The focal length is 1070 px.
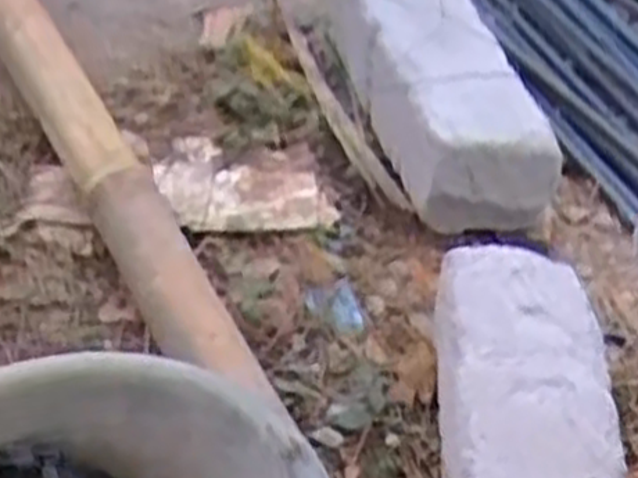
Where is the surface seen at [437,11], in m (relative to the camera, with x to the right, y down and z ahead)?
(0.101, -0.193, 0.916)

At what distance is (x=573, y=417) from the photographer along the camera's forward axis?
640 millimetres

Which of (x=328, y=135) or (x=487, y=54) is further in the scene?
(x=328, y=135)

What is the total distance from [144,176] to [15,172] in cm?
11.9

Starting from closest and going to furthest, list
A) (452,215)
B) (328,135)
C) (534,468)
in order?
(534,468) → (452,215) → (328,135)

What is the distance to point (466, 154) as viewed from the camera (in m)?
0.799

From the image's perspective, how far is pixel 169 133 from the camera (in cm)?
97.1

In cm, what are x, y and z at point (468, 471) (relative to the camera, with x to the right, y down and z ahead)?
(8.6, 13.5, 61.2)

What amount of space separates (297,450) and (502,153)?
0.342 metres

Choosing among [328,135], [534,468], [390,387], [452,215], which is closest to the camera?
[534,468]

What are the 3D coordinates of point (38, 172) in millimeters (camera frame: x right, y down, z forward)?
(-234, -55, 936)

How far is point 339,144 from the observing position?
0.953m

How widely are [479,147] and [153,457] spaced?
0.343 m

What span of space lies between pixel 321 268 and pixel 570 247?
214 mm

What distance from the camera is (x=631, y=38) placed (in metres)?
1.117

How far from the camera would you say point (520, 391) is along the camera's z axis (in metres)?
0.659

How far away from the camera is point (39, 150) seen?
37.55 inches

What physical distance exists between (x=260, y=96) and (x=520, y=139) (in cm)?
28.4

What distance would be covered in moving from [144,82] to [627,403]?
537 mm

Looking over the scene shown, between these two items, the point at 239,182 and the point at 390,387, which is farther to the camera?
the point at 239,182

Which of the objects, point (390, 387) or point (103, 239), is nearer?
point (390, 387)

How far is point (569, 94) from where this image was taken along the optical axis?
1.042 metres

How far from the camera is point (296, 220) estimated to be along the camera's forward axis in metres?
0.893
